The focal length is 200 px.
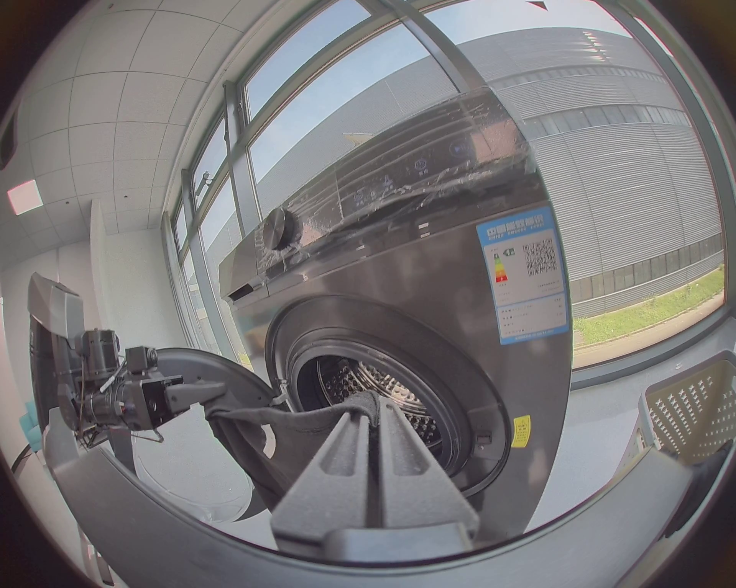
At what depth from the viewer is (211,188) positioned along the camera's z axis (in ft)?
5.221

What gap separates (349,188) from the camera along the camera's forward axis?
194 millimetres

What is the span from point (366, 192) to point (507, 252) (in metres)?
0.140

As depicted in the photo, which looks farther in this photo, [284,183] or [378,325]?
[284,183]

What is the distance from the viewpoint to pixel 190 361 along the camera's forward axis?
0.287 meters

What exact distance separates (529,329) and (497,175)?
0.134 m

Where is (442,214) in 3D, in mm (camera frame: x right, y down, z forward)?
(63, -69, 159)

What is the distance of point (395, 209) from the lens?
17.2 centimetres

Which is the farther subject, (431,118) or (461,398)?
(461,398)

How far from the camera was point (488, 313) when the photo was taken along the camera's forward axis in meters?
0.162

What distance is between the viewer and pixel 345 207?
197 millimetres

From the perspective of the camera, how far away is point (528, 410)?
15.8 centimetres

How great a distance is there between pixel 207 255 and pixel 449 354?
2.848 m

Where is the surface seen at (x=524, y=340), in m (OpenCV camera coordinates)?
(0.141, 0.043, 0.150)

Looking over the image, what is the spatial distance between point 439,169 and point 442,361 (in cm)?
18.8

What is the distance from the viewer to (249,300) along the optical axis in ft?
1.145

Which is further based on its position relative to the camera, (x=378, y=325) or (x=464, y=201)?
(x=378, y=325)
